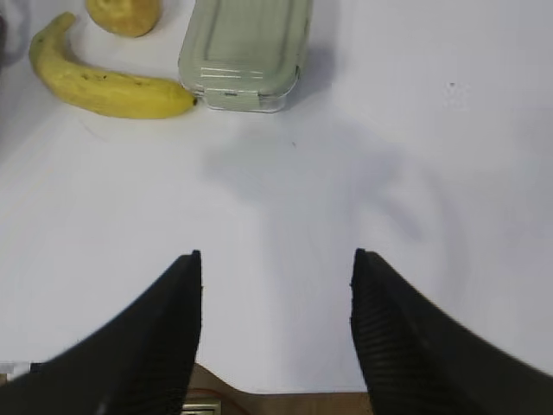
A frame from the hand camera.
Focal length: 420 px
Can you tell me whether the lunch box at (247, 48) or the spot at pixel (181, 286) is closer to the camera? -> spot at pixel (181, 286)
Can you tell how far the spot at pixel (429, 233) is from the camera (m)? Digits only. -> 0.331
How much deeper does the spot at pixel (216, 393) sit in the image than the spot at pixel (184, 269) (m)? Digits only. -> 0.200
Would you say the spot at pixel (352, 129) lies more than 0.23 m from where the camera is? -> yep
Which of the spot at pixel (30, 38) or the spot at pixel (333, 261) is the shorter distance from the camera? -> spot at pixel (333, 261)
In the actual world, the spot at pixel (352, 129) is how far from the lunch box at (247, 48) (m)? Digits only. -> 0.113
